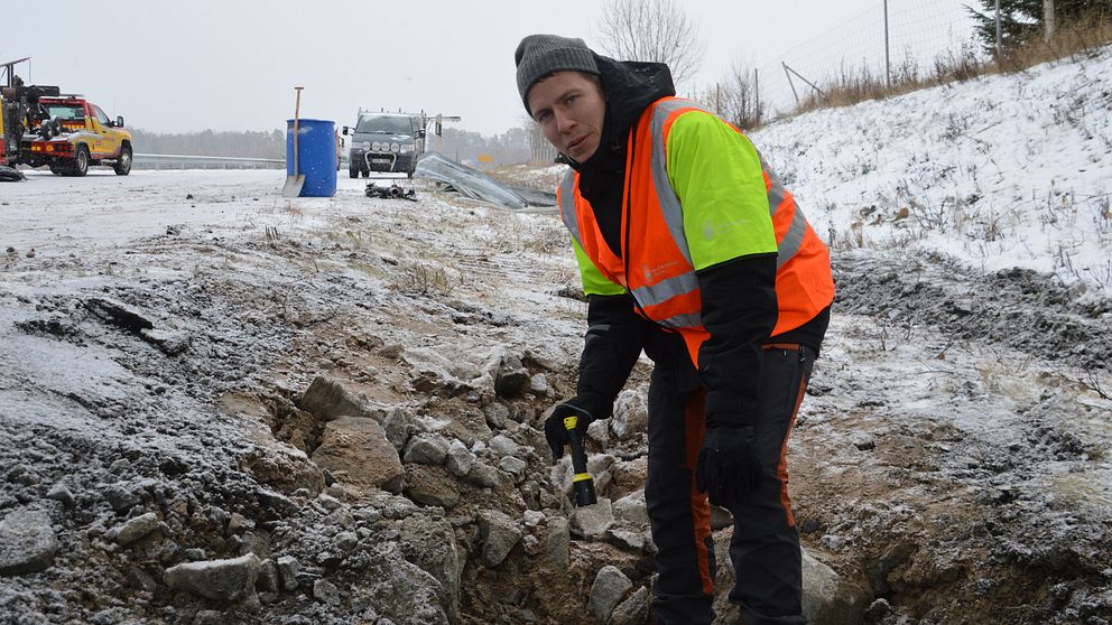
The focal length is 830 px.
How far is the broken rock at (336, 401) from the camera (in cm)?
318.4
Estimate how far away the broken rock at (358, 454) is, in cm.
289.8
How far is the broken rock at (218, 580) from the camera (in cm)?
208.0
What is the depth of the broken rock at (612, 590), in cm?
274.6
